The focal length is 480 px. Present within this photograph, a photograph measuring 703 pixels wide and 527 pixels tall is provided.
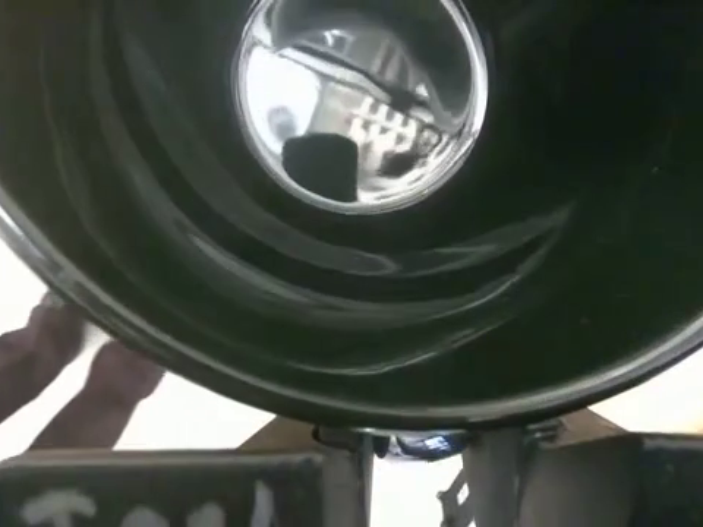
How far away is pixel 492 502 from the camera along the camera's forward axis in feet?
0.248

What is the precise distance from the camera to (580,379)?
0.069m

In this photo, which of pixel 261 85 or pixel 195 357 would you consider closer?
pixel 195 357

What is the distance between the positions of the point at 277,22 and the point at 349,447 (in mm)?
152

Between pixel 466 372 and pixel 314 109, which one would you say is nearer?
pixel 466 372

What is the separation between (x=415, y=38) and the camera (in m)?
0.168

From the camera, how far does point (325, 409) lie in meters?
0.066

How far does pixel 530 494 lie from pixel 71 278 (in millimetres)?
70

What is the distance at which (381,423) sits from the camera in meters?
0.067

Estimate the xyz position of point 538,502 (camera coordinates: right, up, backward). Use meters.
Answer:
(0.024, -0.031, -0.061)

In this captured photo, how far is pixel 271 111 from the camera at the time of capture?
170 millimetres

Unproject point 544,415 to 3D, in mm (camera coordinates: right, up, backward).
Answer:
(27, -21, -65)

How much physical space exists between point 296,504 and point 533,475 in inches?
1.51

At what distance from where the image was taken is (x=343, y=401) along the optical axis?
0.223 feet

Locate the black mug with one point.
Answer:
(358,220)

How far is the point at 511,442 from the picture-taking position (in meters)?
0.068

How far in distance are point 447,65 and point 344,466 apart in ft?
0.489
